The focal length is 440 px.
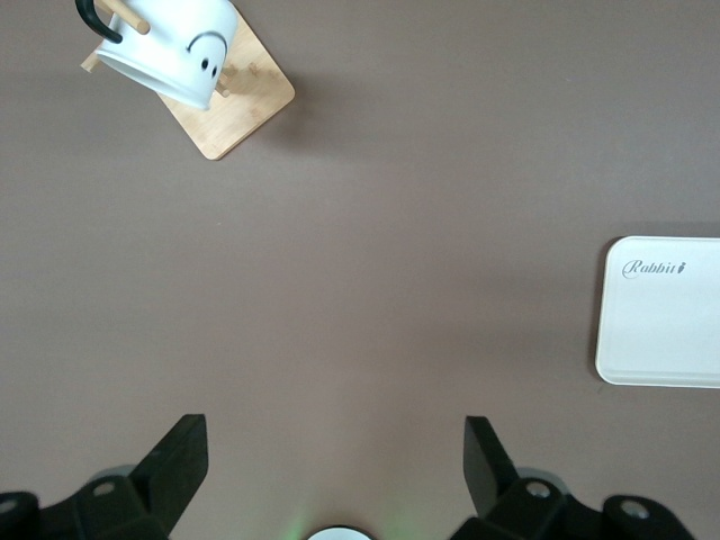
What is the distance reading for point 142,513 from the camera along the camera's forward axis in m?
0.09

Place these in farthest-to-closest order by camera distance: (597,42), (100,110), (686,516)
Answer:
(686,516)
(100,110)
(597,42)

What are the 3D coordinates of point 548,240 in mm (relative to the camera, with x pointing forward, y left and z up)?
(628, -267, 50)

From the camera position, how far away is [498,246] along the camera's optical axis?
2.075 ft

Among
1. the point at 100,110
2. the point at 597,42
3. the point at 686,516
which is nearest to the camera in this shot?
the point at 597,42

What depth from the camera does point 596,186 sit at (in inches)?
24.16

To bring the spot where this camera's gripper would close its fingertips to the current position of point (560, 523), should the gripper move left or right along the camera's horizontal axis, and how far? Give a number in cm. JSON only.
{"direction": "right", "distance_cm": 5.4}

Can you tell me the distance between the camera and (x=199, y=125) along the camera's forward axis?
2.024 ft

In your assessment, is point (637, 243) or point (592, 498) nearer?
point (637, 243)

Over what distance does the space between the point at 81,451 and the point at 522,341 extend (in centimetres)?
73.1

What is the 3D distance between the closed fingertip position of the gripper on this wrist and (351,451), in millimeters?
569

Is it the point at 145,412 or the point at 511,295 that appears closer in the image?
the point at 511,295

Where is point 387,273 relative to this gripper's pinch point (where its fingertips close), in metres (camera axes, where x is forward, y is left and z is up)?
(0.481, -0.046, 0.063)

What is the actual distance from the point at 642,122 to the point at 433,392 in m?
0.49

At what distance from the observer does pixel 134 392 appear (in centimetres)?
69.2

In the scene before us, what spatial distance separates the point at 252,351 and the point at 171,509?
1.844ft

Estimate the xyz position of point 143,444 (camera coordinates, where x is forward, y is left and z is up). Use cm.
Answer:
(70.5, 35.9, -27.8)

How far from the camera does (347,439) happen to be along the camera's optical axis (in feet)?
2.25

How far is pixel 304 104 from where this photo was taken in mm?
616

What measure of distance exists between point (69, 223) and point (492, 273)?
25.23 inches

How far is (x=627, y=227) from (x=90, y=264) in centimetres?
80.0

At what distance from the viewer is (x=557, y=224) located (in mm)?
624

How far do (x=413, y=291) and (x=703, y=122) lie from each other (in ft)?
1.52

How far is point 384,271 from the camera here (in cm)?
64.5

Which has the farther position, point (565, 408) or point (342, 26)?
point (565, 408)

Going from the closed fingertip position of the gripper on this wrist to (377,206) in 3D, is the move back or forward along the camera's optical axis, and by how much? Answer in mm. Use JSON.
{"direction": "forward", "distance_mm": 468}

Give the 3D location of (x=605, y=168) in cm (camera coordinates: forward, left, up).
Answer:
(61.0, -34.1, 15.0)
